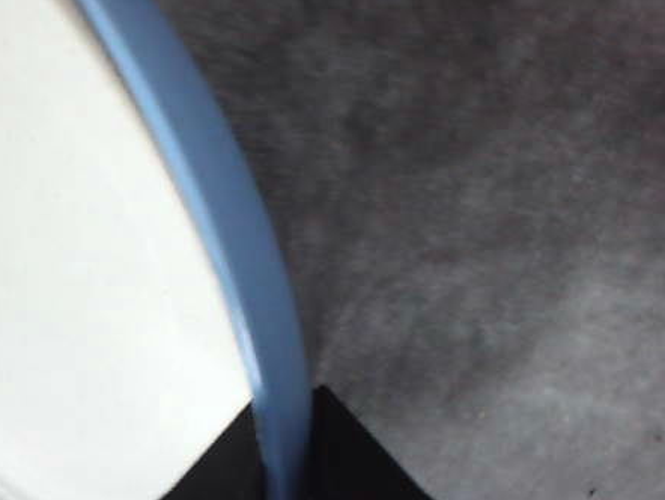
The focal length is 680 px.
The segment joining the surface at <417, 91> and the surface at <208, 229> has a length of 8 centimeters.
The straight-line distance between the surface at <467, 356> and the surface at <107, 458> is 9 centimeters.
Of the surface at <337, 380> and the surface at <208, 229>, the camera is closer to the surface at <208, 229>.
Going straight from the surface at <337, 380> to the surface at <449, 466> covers 4 centimeters.
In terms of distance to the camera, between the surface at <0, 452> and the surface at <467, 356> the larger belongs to the surface at <0, 452>.
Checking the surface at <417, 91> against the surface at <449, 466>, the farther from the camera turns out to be the surface at <449, 466>.
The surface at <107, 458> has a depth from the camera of 17 centimeters.
